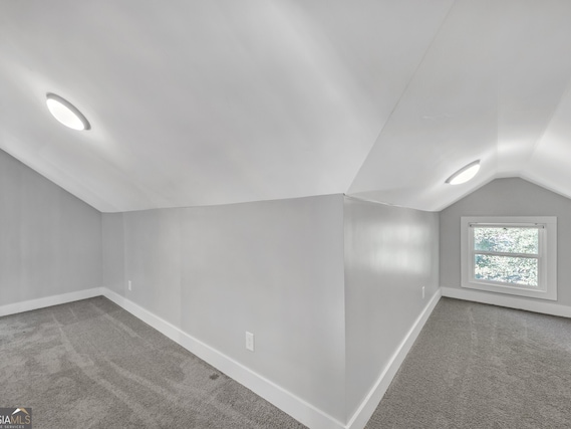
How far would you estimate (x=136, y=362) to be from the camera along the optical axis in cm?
217

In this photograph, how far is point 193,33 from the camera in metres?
0.91

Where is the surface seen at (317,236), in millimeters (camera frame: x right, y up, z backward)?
(173, -119, -1450)

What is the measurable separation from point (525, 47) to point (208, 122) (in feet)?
4.00

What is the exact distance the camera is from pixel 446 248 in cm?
387

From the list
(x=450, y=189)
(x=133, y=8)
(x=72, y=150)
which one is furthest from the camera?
(x=450, y=189)

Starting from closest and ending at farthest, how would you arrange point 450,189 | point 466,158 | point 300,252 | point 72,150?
point 300,252 < point 466,158 < point 72,150 < point 450,189

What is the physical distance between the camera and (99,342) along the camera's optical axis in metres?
2.53

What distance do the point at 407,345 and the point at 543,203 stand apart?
2570 mm

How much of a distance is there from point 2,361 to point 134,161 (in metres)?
2.03

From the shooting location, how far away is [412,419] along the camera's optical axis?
61.7 inches

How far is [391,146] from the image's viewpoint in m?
1.19

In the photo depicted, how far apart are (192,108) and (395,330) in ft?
6.81

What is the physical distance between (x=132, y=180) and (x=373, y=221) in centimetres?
196

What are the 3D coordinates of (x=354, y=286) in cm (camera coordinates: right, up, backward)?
(38, -39, -146)

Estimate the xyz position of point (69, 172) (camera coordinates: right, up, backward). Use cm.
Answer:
(-222, 43, -282)

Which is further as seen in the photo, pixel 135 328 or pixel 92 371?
pixel 135 328

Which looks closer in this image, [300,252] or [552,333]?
[300,252]

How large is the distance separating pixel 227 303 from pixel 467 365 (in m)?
1.92

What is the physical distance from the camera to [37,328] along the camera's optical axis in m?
2.89

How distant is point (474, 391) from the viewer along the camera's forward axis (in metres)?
1.80

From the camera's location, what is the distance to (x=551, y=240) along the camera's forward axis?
3180 millimetres

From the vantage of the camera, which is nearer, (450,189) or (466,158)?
(466,158)
